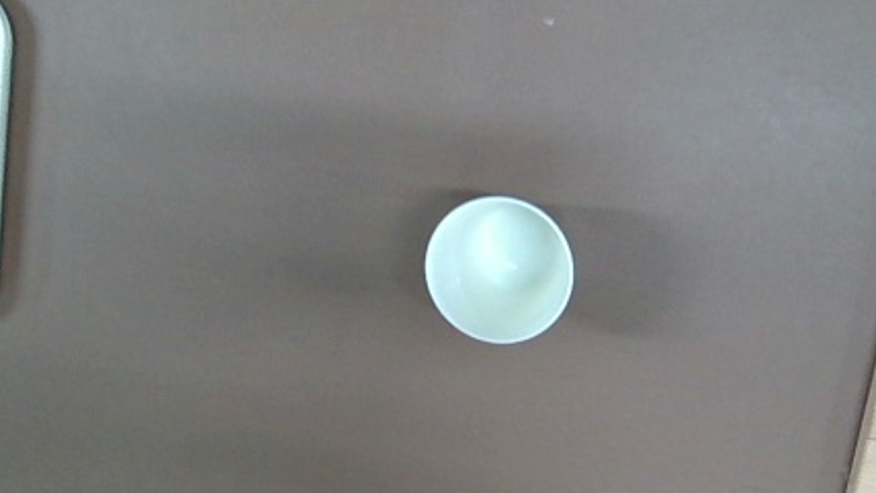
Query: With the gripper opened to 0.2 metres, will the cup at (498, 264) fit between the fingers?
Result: yes
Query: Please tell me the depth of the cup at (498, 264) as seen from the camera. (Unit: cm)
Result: 47.5 centimetres
